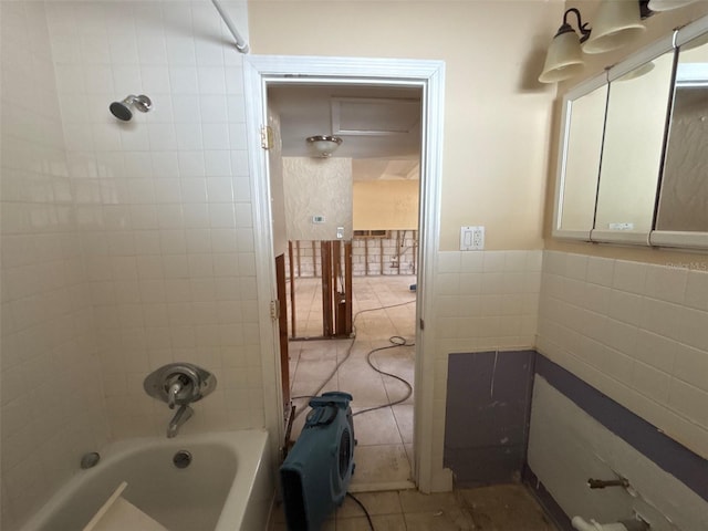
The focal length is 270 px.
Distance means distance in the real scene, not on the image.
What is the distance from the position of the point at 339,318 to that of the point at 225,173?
2685mm

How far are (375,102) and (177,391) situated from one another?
6.43 feet

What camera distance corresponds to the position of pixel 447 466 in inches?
58.7

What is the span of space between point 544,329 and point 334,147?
78.6 inches

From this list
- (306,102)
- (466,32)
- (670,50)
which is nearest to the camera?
(670,50)

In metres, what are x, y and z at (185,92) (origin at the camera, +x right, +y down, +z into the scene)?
(-0.71, -0.73, 1.14)

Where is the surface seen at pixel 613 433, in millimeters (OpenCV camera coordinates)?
(986, 637, 1032)

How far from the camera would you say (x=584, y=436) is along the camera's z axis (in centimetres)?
115

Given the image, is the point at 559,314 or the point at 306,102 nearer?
the point at 559,314

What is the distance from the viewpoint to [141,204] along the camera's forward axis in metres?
1.18

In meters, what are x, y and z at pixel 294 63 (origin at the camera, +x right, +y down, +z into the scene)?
(-0.25, -0.85, 1.15)

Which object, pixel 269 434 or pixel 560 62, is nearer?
pixel 560 62

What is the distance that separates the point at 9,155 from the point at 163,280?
620mm

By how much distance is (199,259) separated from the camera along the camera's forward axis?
1243 mm

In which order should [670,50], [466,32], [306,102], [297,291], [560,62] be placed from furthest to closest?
1. [297,291]
2. [306,102]
3. [466,32]
4. [560,62]
5. [670,50]

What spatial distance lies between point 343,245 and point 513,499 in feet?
9.23

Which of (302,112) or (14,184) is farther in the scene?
(302,112)

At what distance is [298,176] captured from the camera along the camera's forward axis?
8.10 ft

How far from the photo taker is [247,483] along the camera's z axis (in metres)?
1.09

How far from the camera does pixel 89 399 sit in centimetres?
122

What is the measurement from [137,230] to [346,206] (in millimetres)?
1661

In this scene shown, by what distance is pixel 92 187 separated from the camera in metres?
1.15

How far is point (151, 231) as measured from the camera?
1.21 m
